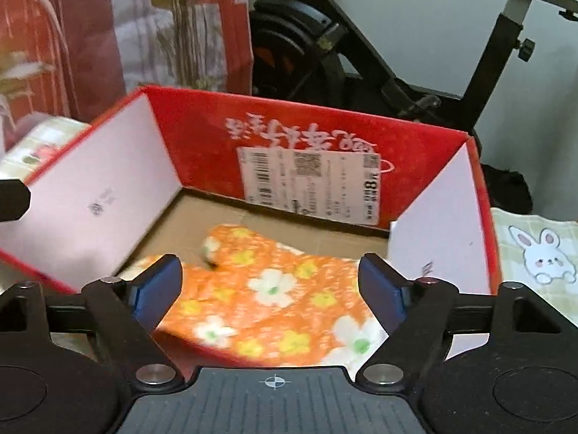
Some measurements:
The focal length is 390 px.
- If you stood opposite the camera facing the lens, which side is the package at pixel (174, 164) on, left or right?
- right
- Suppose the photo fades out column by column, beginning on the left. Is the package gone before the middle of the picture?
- yes
